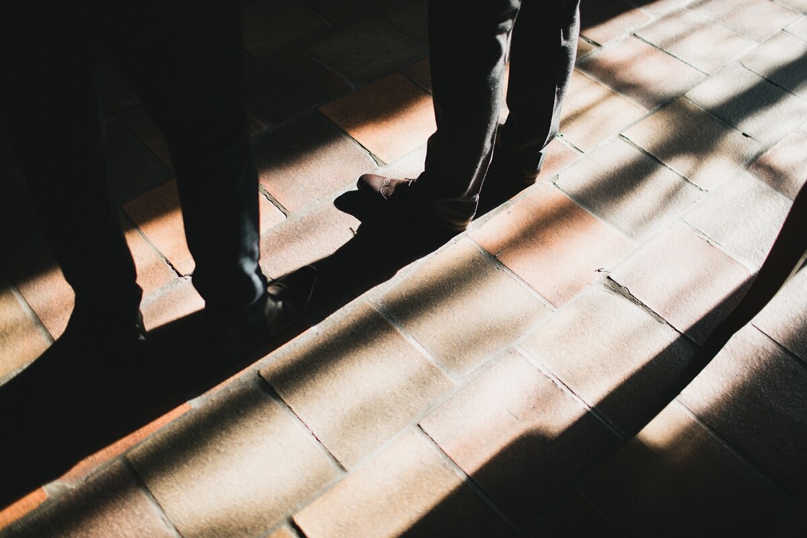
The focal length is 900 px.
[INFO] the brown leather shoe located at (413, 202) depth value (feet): 7
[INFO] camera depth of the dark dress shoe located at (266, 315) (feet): 6
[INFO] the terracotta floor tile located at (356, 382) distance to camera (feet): 6
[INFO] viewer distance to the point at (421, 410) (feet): 6
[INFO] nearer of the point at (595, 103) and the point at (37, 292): point at (37, 292)
